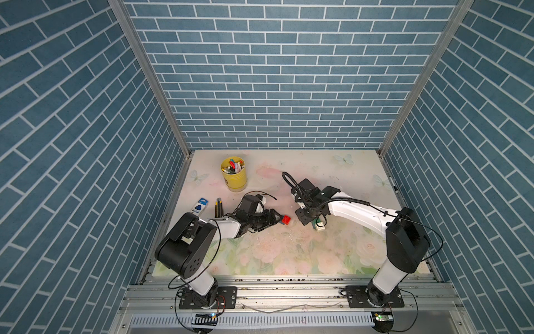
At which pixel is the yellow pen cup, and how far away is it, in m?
(234, 169), 1.010 m
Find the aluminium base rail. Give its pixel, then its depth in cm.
(265, 304), 74.3 cm
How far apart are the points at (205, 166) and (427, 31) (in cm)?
118.4
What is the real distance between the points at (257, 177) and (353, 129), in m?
0.597
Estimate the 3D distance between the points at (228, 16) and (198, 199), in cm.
78.2
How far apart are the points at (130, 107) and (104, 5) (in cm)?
32.5
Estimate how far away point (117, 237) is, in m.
0.724
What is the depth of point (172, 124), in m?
1.092
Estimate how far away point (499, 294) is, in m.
0.622
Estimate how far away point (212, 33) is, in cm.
78.7
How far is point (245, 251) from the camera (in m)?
0.864
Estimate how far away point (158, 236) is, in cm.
95.1
